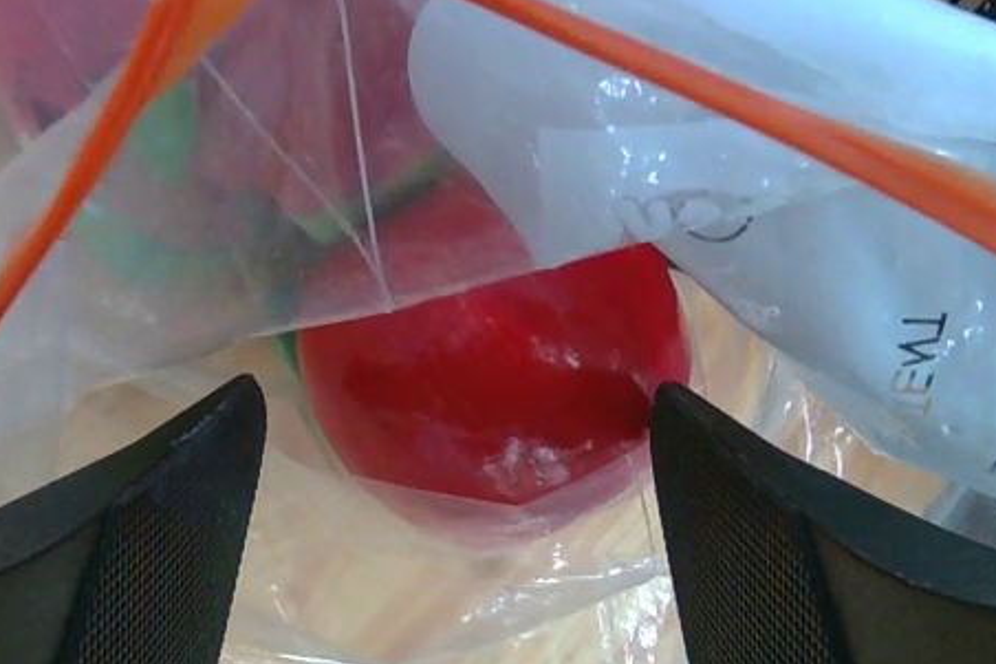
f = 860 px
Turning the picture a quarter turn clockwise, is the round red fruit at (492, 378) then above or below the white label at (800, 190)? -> above
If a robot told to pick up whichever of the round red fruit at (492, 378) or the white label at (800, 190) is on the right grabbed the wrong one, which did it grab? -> the round red fruit
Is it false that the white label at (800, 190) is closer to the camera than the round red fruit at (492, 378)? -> no
